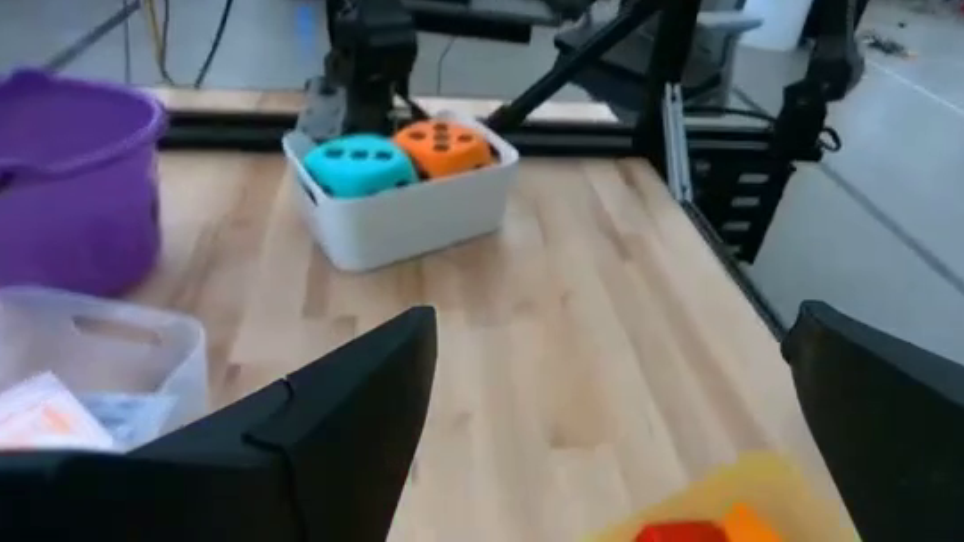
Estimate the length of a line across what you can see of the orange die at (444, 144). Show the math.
Physical size ≈ 8.0 cm
Endpoints: (408, 154), (484, 135)
Size in the image = √((484 − 408)² + (154 − 135)²) = 78 px
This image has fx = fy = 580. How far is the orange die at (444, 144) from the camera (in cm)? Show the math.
Distance from the camera = focal length × physical size / size in the image = 580 × 8.0 / 78 = 59.5 cm
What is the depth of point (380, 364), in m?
0.081
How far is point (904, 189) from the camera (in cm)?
281.1
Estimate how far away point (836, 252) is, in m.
2.299
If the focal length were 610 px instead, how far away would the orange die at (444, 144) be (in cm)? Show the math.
Distance from the camera = focal length × physical size / size in the image = 610 × 8.0 / 78 = 62.6 cm
